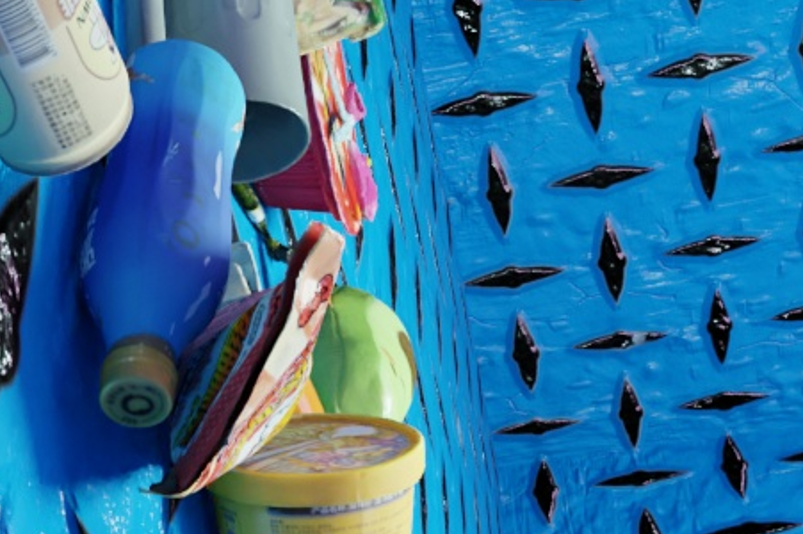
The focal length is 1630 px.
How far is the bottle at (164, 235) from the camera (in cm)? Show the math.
Edge pixels: (198, 44), (122, 426)
Actual size across the line of sight ≈ 17.1 cm
Apparent size = √((198 − 122)² + (426 − 44)²) = 389 px
Depth = focal length × actual size / apparent size = 1630 × 17.1 / 389 = 71.7 cm
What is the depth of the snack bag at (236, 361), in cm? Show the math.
Edge pixels: (309, 225), (194, 494)
Actual size across the line of sight ≈ 13.0 cm
Apparent size = √((309 − 194)² + (494 − 225)²) = 293 px
Depth = focal length × actual size / apparent size = 1630 × 13.0 / 293 = 72.3 cm
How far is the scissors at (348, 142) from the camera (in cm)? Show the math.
Edge pixels: (325, 47), (375, 215)
Actual size across the line of sight ≈ 12.1 cm
Apparent size = √((375 − 325)² + (215 − 47)²) = 175 px
Depth = focal length × actual size / apparent size = 1630 × 12.1 / 175 = 112.7 cm
